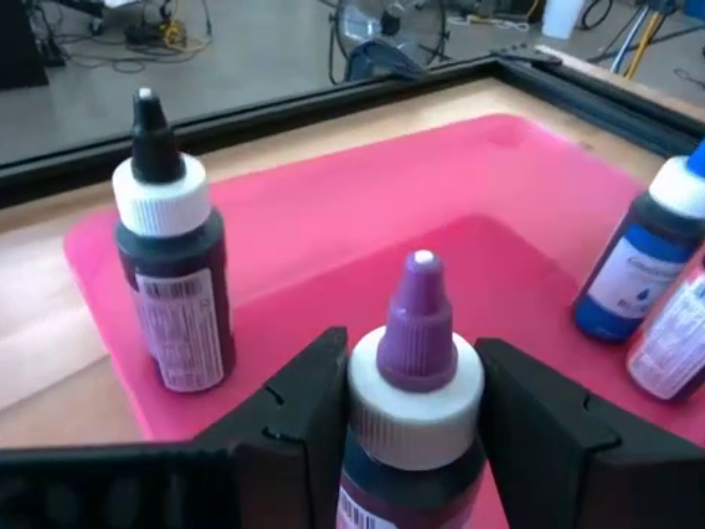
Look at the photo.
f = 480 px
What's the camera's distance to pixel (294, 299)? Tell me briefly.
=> Looks like 10.1 in.
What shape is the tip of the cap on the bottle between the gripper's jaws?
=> It is a cone that narrows toward the top.
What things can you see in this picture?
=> Small capped bottles, pink mats, black gripper jaws, a wooden surface, a black frame, a fan and cables.
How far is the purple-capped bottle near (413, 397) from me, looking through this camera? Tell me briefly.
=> Approximately 3.4 in.
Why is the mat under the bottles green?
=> The mat under the bottles is actually pink, not green.
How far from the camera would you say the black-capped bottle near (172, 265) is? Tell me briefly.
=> Around 6.0 in.
